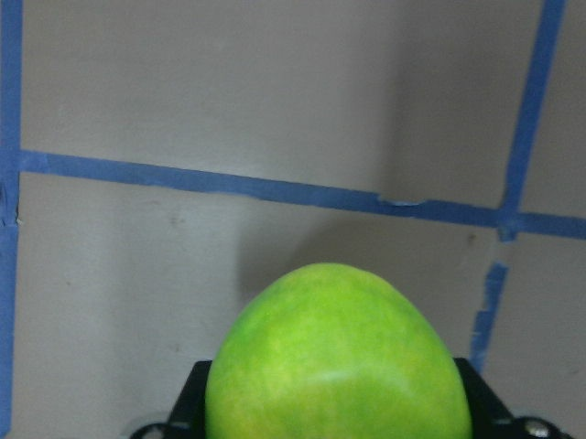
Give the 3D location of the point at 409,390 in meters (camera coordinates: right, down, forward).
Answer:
(0.038, 0.057, 0.142)

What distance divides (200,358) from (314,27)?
0.168 metres

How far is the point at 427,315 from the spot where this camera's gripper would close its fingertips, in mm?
74

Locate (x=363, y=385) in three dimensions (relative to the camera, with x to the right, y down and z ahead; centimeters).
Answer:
(2.2, 5.3, 13.8)

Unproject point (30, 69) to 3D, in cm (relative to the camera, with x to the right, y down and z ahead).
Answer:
(-12.0, -6.9, 19.2)

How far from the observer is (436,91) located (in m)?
0.192

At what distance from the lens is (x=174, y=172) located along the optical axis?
20.0cm

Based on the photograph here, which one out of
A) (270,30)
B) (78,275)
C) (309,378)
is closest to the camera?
(309,378)

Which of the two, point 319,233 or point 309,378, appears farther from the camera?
point 319,233

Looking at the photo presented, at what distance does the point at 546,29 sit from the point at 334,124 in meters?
0.102

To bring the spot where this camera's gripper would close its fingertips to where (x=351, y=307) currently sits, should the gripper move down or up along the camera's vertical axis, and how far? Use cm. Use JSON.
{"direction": "up", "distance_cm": 2.7}

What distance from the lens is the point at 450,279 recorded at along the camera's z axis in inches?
8.18

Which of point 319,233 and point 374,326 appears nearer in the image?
point 374,326

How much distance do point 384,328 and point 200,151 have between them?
115mm

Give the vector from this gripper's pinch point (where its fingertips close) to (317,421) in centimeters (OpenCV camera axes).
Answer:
(-0.5, 0.7, -2.5)

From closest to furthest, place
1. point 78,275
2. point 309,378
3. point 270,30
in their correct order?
point 309,378
point 270,30
point 78,275

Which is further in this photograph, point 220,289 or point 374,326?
point 220,289

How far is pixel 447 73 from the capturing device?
19.1 centimetres

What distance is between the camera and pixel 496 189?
0.200 meters

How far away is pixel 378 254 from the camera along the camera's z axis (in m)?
0.206

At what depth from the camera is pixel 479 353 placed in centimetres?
21.4

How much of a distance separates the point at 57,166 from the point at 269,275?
113 millimetres

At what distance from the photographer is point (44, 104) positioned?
0.195 meters

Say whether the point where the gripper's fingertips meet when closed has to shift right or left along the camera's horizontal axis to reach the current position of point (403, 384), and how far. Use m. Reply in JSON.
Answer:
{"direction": "right", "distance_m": 0.023}

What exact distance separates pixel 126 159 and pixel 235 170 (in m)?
0.051

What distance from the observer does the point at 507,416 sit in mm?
112

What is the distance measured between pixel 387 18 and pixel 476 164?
7.7cm
